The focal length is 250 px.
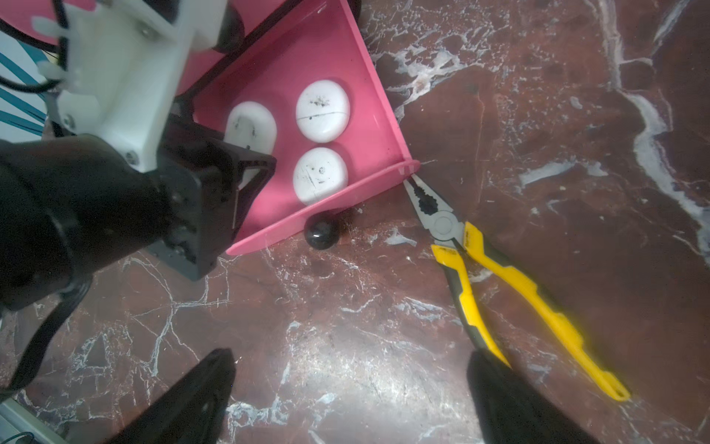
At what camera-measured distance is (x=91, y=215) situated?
3.91 inches

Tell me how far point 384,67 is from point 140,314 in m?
0.385

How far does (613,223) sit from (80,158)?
0.950 ft

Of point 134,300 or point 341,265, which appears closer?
point 341,265

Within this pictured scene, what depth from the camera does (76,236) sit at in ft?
0.313

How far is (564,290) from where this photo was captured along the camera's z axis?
168mm

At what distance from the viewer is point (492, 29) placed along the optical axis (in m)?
0.201

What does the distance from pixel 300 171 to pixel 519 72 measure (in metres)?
0.186

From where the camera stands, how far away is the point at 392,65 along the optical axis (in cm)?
22.8

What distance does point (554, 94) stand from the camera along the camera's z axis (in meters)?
0.182

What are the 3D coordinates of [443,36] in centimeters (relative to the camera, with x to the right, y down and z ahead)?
(8.2, -14.6, 21.4)

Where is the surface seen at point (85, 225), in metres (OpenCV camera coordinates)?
(-0.103, 0.003, 0.098)

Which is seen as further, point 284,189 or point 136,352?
point 136,352

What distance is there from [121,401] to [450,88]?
483 mm

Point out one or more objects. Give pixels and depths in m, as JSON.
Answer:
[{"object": "bare marble table", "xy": [346, 327], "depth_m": 0.217}]

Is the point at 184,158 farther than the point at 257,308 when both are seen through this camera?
No

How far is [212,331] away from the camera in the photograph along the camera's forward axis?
26.6cm

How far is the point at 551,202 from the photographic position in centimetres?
17.5
